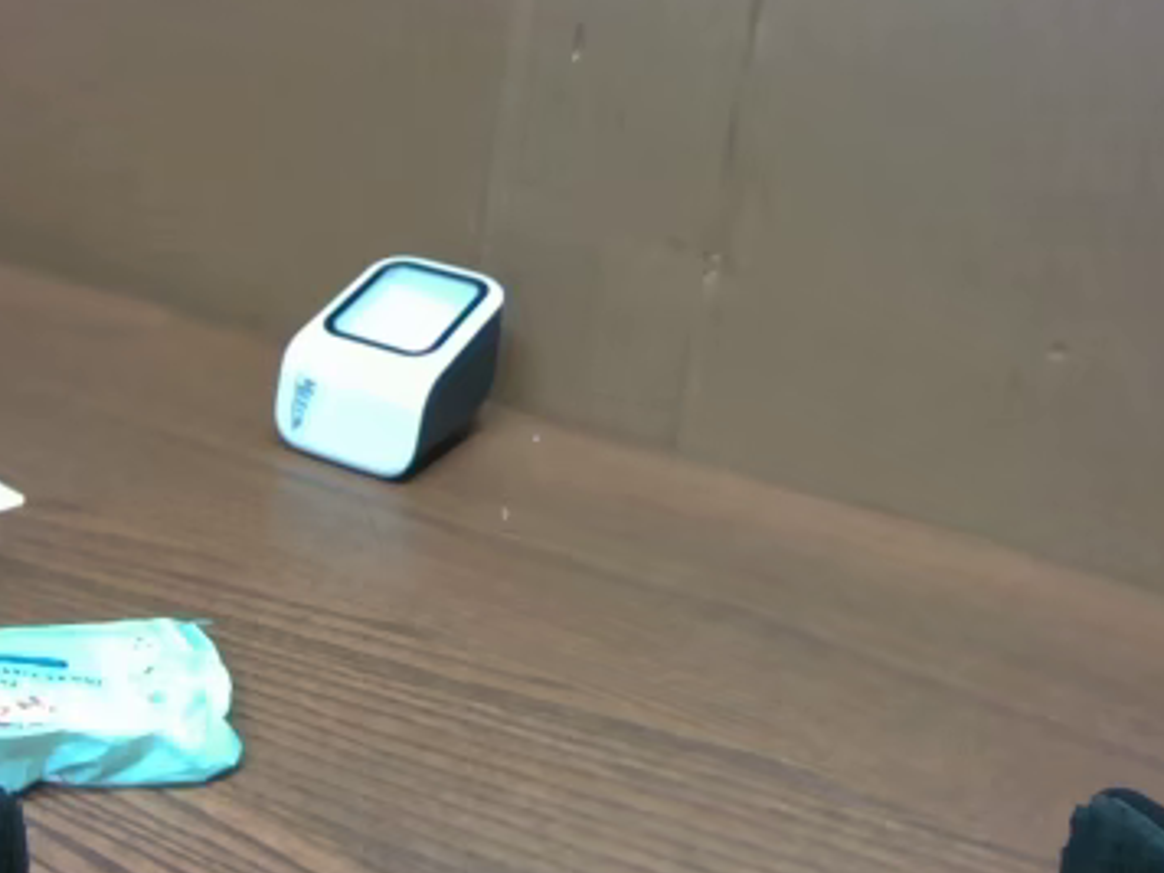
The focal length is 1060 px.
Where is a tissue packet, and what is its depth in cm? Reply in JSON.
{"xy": [73, 704], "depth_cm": 34.3}
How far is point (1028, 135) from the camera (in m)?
0.533
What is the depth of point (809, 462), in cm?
63.8
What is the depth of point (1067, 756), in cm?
43.5
